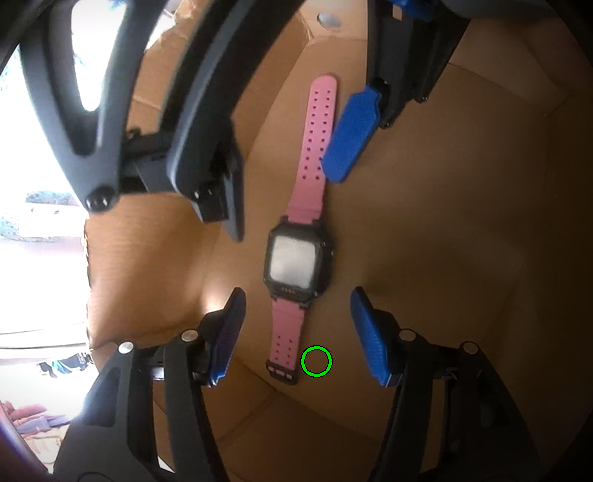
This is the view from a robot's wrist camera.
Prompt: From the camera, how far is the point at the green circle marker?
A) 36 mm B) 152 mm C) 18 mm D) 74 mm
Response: B

